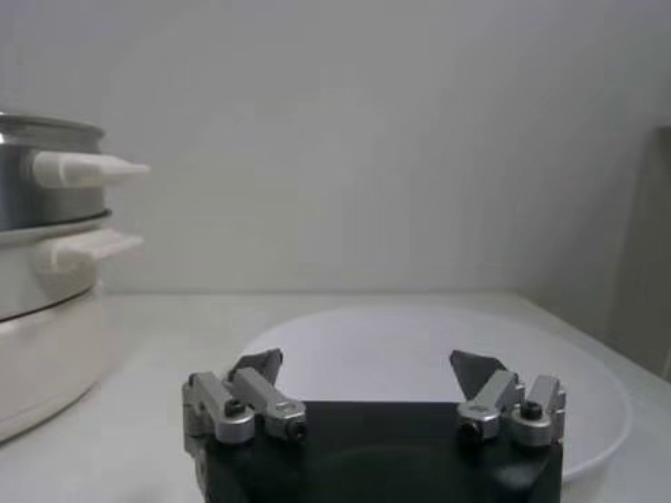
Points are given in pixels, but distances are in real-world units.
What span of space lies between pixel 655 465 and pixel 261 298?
0.526m

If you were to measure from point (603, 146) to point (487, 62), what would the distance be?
24.2 centimetres

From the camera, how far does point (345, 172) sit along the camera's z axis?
27.60 inches

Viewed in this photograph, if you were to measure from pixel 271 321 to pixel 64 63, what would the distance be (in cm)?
45.9

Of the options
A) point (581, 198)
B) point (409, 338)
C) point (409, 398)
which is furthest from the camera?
point (581, 198)

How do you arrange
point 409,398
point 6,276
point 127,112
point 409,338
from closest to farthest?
point 6,276 < point 409,398 < point 409,338 < point 127,112

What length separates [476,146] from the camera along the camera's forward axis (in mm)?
708

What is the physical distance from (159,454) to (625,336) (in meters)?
0.815

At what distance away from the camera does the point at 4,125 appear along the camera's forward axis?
29.6cm

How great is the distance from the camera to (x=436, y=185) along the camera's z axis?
0.716 metres

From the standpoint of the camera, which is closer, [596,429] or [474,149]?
[596,429]

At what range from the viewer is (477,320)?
1.747 ft

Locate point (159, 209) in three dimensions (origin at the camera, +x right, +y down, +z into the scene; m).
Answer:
(-0.266, -0.063, 0.692)

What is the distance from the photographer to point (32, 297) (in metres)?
0.330

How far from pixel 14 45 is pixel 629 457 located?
84.2 centimetres

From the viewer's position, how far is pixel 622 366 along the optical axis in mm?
480

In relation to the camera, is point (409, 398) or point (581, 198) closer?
point (409, 398)

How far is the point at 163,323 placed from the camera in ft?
1.949

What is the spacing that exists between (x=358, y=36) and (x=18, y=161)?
19.62 inches

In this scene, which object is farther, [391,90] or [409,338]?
[391,90]

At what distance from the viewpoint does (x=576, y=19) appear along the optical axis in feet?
2.226

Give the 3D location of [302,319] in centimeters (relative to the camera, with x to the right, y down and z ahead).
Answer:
(-3.6, 7.5, 50.5)

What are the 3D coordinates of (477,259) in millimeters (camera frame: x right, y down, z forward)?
(238, 13, 750)
